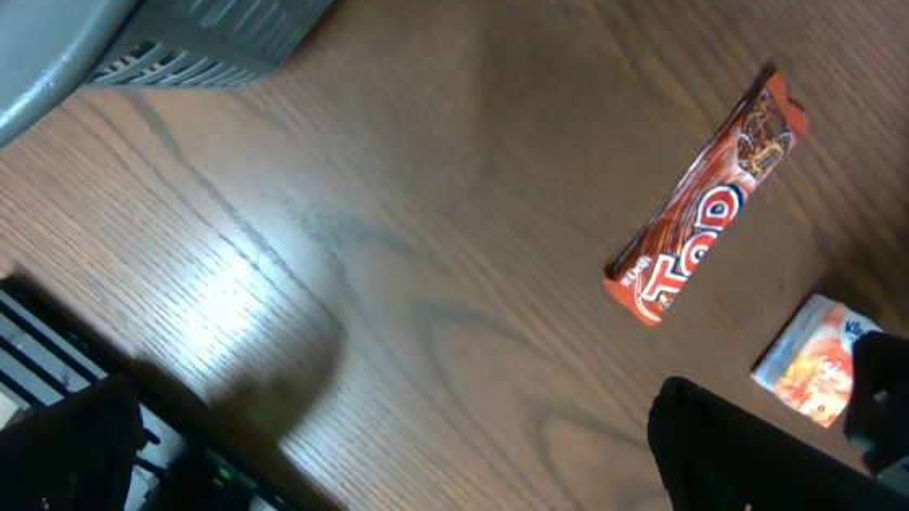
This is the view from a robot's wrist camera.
<question>To get my fingers lined up with the small orange packet at pixel (802, 372), which way and how far do I move sideways? (in mm) Use signs: + is right.</question>
<answer>+284</answer>
<question>Is the red-brown chocolate bar at pixel (763, 128) left or right of the gripper, and by how much? (in mm) Count right as positive.</question>
<answer>+248</answer>
<question>How far forward along the gripper's axis does the small orange packet at pixel (802, 372) sit relative to the gripper's fingertips? (in mm)</question>
<answer>208</answer>
<question>How far must the jaws travel forward to reach the level of the red-brown chocolate bar at pixel (763, 128)? (in mm)</question>
<answer>271</answer>
